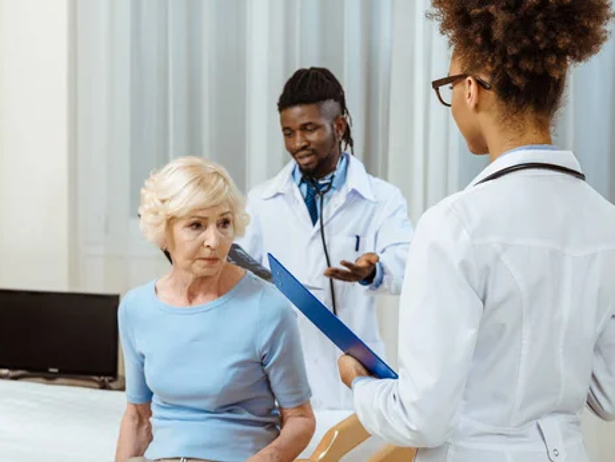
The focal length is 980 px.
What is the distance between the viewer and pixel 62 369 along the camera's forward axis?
3182 millimetres

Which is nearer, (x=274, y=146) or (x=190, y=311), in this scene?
(x=190, y=311)

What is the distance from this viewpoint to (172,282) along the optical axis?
188 centimetres

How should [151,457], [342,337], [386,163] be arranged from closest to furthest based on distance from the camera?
[342,337] → [151,457] → [386,163]

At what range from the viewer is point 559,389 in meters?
1.26

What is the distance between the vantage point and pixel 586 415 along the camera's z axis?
9.90ft

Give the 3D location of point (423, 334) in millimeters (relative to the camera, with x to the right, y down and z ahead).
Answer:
(140, 125, 1193)

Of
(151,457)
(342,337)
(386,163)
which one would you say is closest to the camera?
(342,337)

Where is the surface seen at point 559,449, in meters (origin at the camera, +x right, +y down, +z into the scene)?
(0.32, 0.28, 1.27)

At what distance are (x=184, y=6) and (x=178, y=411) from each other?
1940 millimetres

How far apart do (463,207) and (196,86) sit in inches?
92.0

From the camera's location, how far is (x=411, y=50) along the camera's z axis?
314 centimetres

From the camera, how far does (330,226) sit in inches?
105

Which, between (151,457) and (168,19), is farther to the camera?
(168,19)

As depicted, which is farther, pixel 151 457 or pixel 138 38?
pixel 138 38

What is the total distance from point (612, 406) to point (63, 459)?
1.32m

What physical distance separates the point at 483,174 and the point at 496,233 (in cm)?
11

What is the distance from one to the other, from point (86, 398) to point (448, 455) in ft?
5.48

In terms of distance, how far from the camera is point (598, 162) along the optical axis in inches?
120

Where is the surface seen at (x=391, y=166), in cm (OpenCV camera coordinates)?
(27, -21, 317)

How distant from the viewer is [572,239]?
1.24 m

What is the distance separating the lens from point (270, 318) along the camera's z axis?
177 cm

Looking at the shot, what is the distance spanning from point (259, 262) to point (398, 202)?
0.42m
